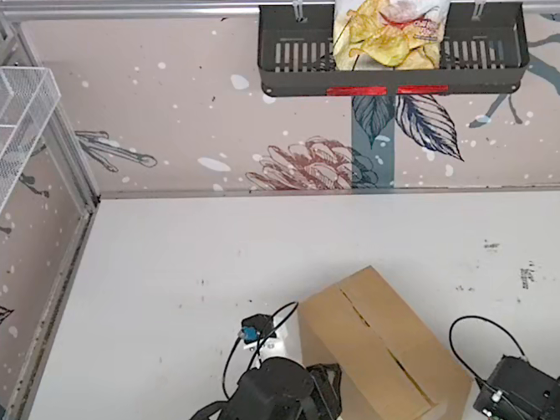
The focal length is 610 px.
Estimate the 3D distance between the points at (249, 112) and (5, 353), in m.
0.590
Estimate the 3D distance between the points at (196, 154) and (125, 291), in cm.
31.3
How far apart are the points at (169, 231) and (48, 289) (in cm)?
24.5
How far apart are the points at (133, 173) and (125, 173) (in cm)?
1.6
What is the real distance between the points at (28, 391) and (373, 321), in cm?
61.1
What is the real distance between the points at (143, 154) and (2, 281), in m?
0.362
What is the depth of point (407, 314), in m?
0.859
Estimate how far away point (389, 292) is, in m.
0.883
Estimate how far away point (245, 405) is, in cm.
57.7
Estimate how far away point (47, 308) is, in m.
1.125
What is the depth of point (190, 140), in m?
1.190
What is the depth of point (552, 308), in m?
1.066
